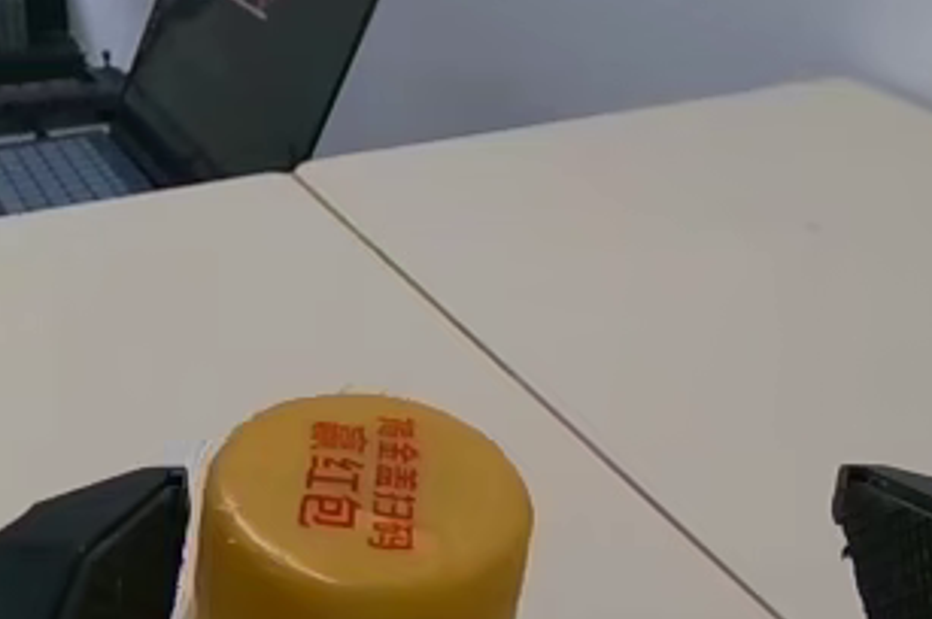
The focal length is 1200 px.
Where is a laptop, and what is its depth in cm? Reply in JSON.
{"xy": [262, 13], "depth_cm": 90.0}
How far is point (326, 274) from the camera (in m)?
0.537
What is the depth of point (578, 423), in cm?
44.0
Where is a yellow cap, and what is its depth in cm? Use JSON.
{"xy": [362, 541], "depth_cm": 8.9}
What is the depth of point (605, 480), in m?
0.410
